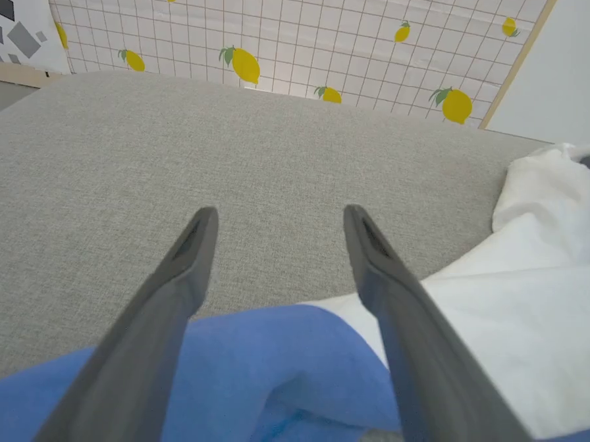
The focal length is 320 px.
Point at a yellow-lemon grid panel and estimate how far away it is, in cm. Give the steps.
Position in the image: (311, 29)
Opposite edges: (68, 48), (521, 48)
Size in the image = 521 - 68 = 453 px
Physical size: about 123.1 cm
Depth = focal length * physical size / size in the image = 320 * 123.1 / 453 = 87.0 cm
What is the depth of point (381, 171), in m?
0.292
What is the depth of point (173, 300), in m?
0.075
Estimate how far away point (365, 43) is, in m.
0.806
